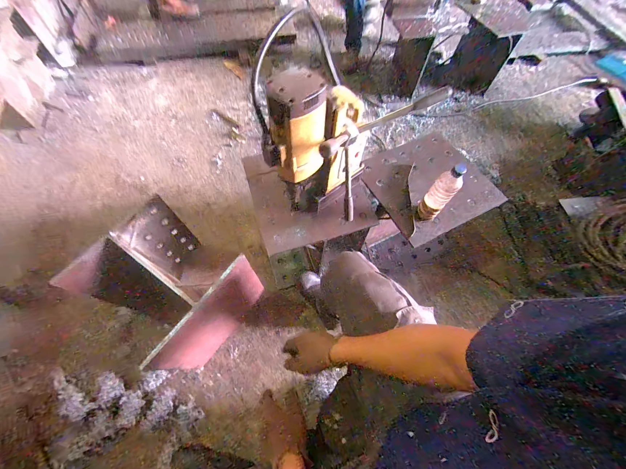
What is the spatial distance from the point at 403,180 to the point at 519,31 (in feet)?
5.075

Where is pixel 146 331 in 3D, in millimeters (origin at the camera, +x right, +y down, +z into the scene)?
(-698, 405, 1109)

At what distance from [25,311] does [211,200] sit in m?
0.909

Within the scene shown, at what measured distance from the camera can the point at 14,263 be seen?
1.121 meters

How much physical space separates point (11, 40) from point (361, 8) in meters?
2.142

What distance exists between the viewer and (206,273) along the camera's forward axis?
1.270 meters

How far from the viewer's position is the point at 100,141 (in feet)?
5.329

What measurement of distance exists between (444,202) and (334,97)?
1.480ft

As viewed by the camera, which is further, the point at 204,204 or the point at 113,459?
the point at 204,204

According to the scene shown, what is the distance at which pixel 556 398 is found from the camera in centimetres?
26.7

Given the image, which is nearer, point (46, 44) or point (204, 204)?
point (204, 204)

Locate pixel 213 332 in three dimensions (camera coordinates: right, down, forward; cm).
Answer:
(-40.3, 39.6, 107.1)

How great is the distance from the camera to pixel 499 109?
168.6cm

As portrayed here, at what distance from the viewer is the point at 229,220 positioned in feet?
4.482

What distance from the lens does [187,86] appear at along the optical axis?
1895 millimetres

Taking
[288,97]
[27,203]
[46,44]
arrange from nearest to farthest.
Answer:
[288,97], [27,203], [46,44]

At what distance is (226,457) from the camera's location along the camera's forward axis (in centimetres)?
94.0

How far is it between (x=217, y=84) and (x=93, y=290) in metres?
1.561

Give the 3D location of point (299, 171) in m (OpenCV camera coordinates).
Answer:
(-0.033, -0.149, 0.627)

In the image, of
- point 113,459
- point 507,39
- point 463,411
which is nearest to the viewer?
point 463,411

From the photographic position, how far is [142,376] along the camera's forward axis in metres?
1.006

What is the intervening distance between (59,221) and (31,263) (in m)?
0.224

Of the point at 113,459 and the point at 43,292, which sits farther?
the point at 43,292
